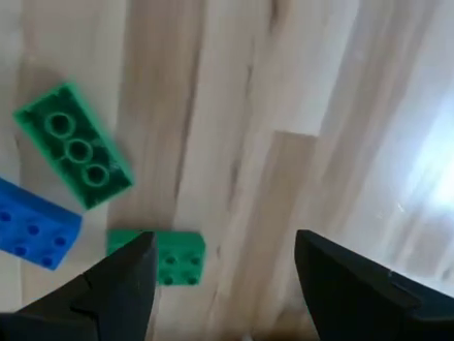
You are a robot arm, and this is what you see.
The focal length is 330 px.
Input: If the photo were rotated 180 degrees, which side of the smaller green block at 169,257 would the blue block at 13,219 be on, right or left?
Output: Right.
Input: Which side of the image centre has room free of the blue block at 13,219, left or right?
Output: Right.
